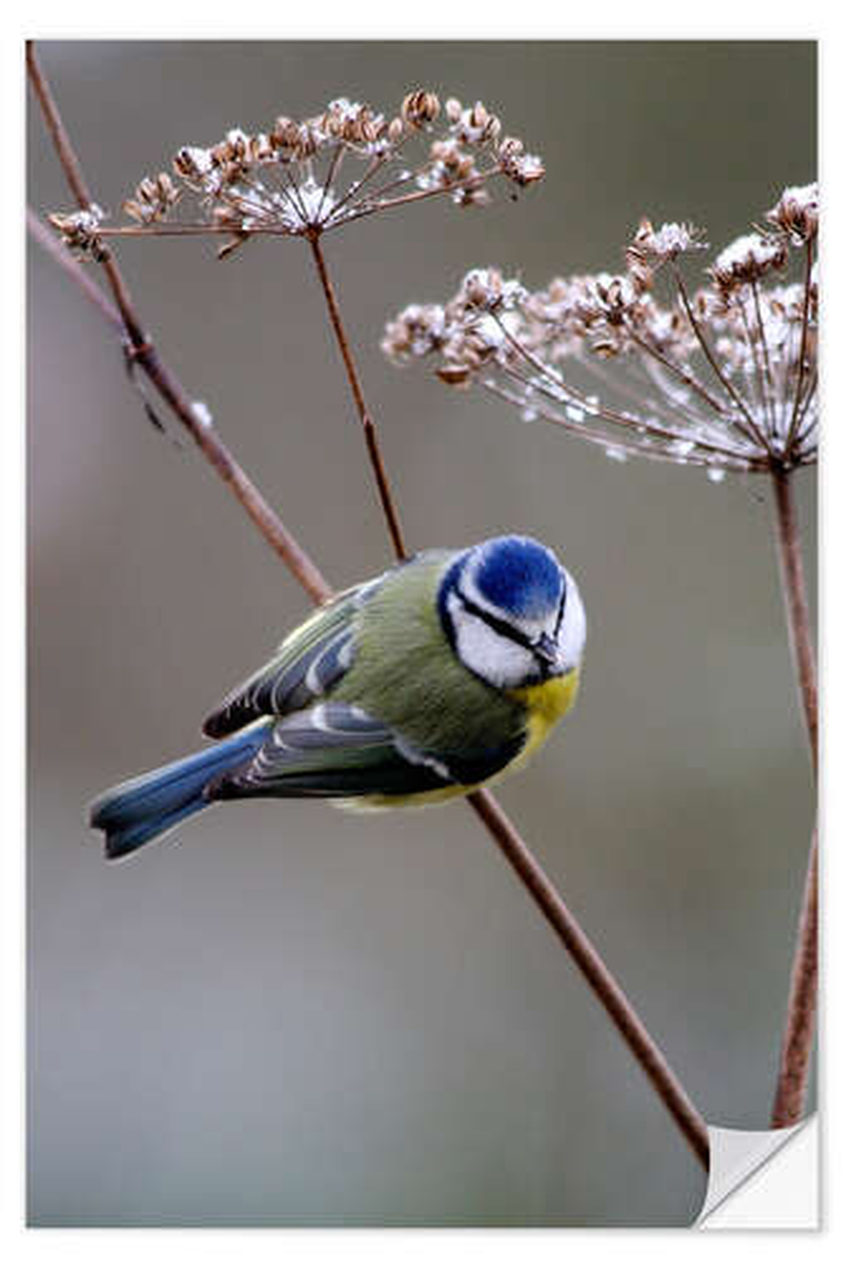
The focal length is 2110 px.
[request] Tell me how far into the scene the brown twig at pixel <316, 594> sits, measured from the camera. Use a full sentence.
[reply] In camera coordinates, the brown twig at pixel <316, 594> has a depth of 43 cm.
